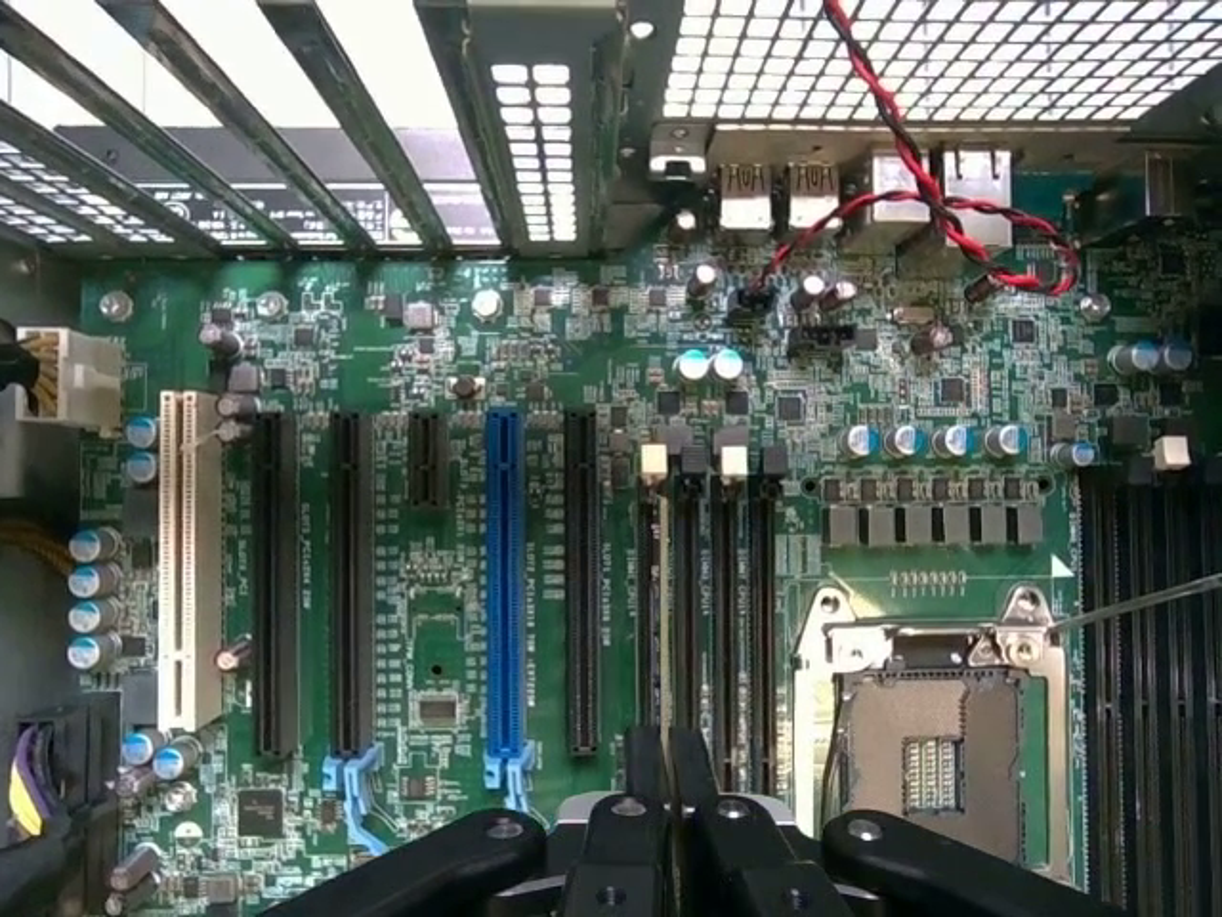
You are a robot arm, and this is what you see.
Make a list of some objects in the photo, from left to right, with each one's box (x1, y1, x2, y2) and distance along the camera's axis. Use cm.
1. silver cylindrical capacitor: [67, 630, 122, 672], 19.2 cm
2. silver cylindrical capacitor: [67, 596, 122, 634], 19.2 cm
3. silver cylindrical capacitor: [67, 562, 122, 600], 19.2 cm
4. silver cylindrical capacitor: [69, 525, 122, 564], 19.3 cm
5. green computer motherboard: [82, 237, 1207, 915], 20.8 cm
6. silver cylindrical capacitor: [151, 736, 202, 781], 19.2 cm
7. white PCI slot: [157, 392, 221, 732], 18.9 cm
8. silver cylindrical capacitor: [199, 323, 242, 359], 19.5 cm
9. black memory slot: [250, 413, 302, 758], 20.0 cm
10. black expansion slot: [328, 413, 374, 757], 20.2 cm
11. black expansion slot: [407, 411, 451, 510], 20.2 cm
12. blue expansion slot: [485, 407, 535, 812], 19.4 cm
13. black expansion slot: [563, 407, 601, 757], 20.5 cm
14. black memory slot: [710, 478, 739, 793], 20.4 cm
15. silver cylindrical capacitor: [838, 424, 878, 460], 20.1 cm
16. silver cylindrical capacitor: [882, 424, 924, 460], 20.1 cm
17. silver cylindrical capacitor: [932, 424, 972, 460], 20.2 cm
18. silver cylindrical capacitor: [983, 424, 1025, 460], 20.2 cm
19. silver cylindrical capacitor: [1048, 441, 1098, 470], 20.2 cm
20. silver cylindrical capacitor: [1107, 342, 1159, 376], 20.4 cm

